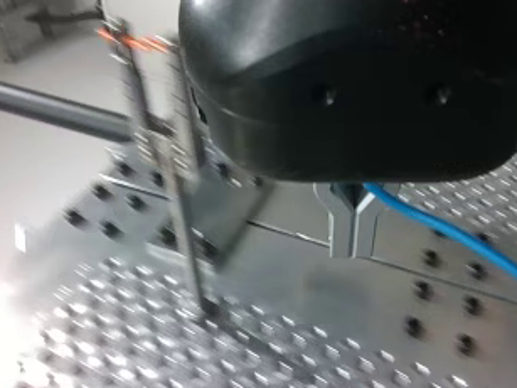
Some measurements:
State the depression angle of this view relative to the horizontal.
~40°
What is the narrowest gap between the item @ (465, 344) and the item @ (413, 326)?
~0.8 in
